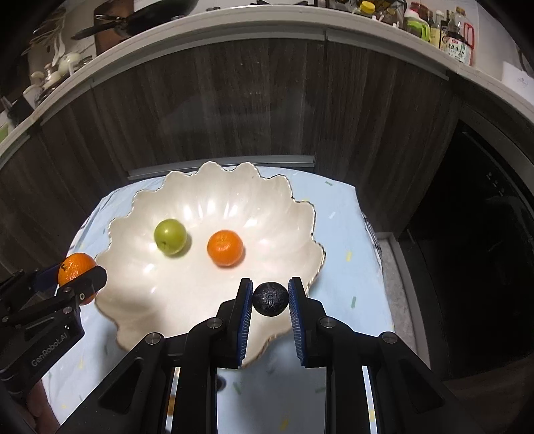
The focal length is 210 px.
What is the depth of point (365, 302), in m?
0.223
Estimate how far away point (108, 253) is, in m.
0.216
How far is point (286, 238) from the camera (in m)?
0.261
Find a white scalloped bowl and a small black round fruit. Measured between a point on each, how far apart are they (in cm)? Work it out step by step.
White scalloped bowl: at (151, 291), depth ≈ 23.8 cm
Small black round fruit: at (269, 297), depth ≈ 11.5 cm
Offset across the image ≈ 16.7 cm
Depth offset = 23.8 - 11.5 = 12.3 cm
Distance = √(offset across the image² + depth offset²) = √(16.7² + 12.3²) = 20.7 cm
